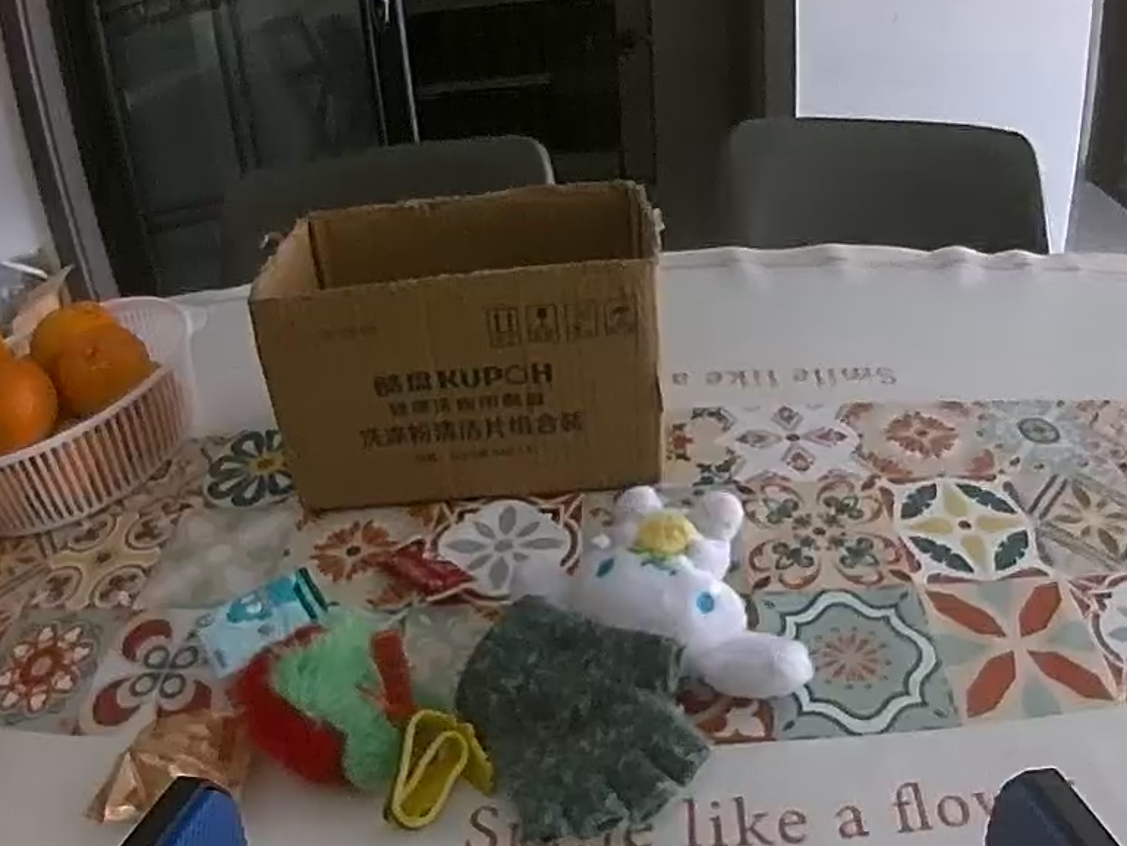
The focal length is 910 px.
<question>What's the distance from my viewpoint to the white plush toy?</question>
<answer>The camera is 16.2 inches from the white plush toy.</answer>
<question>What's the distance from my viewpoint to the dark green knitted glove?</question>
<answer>The camera is 15.0 inches from the dark green knitted glove.</answer>
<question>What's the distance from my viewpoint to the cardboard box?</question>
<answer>The camera is 19.1 inches from the cardboard box.</answer>
